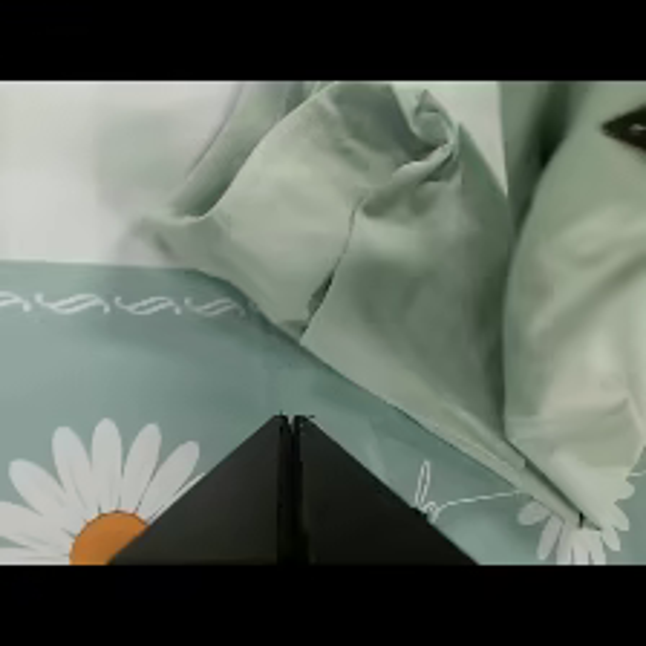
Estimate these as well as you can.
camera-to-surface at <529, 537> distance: 17.2 in
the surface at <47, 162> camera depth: 12.4 in
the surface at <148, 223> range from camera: 13.2 in
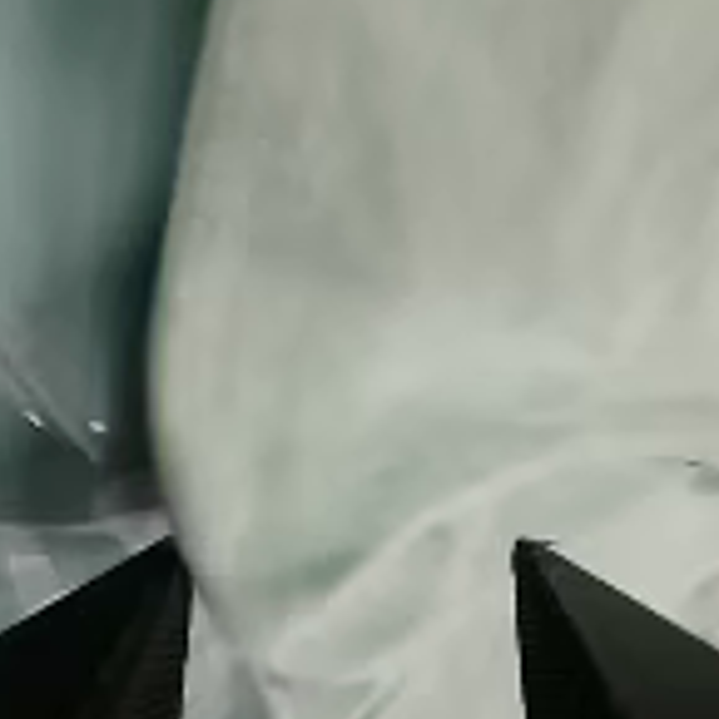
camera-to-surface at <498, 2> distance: 6.5 in
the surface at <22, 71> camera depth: 4.9 in
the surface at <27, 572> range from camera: 6.8 in
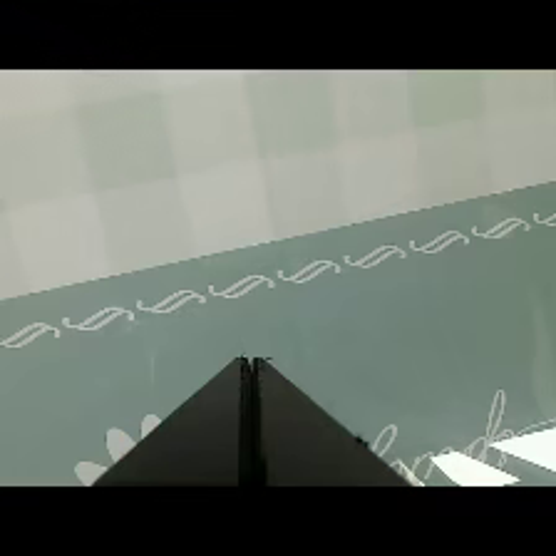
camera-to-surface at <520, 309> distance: 12.8 in
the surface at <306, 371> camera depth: 12.1 in
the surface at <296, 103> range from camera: 11.2 in
